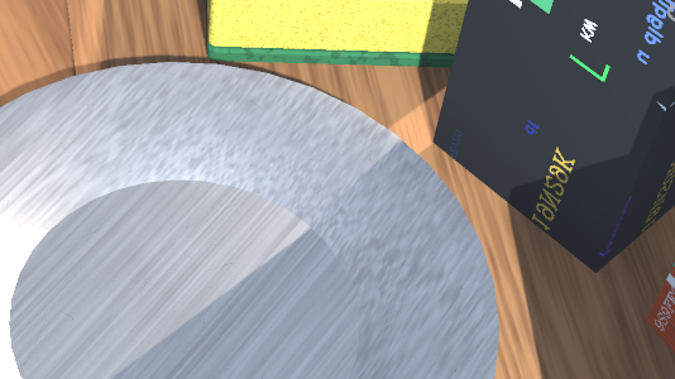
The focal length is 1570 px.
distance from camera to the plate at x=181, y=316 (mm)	454
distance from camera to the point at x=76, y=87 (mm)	489
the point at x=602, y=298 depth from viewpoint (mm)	480
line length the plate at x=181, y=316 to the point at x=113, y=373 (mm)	28
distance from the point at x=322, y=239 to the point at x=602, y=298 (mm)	87
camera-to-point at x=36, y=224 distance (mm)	466
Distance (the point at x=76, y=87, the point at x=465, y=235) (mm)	130
